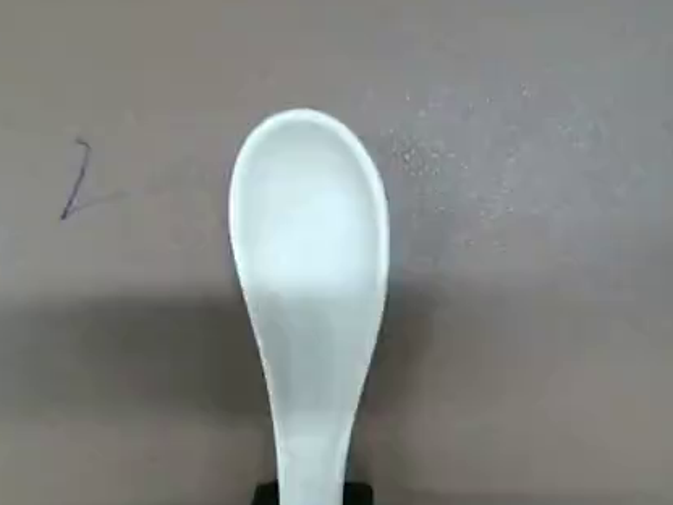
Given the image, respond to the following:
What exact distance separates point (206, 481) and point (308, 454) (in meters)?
0.031

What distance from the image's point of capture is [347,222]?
138mm

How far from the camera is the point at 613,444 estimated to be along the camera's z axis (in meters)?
0.145

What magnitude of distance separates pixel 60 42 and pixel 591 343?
14.5 cm

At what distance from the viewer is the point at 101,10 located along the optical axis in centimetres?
15.3

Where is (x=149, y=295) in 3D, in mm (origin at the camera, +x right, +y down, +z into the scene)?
(-45, 11, 152)

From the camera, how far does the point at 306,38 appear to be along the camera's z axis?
15.0cm

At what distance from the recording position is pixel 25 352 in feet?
0.505

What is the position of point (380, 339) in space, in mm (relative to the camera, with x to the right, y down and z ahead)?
(11, 21, 148)

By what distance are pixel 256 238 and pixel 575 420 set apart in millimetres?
87

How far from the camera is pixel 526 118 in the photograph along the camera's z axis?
147 millimetres

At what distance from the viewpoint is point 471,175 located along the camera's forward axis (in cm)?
14.8

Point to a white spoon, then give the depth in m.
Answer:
(308, 274), 0.139 m

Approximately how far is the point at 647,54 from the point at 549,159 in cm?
3.3

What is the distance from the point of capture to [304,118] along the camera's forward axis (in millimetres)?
136
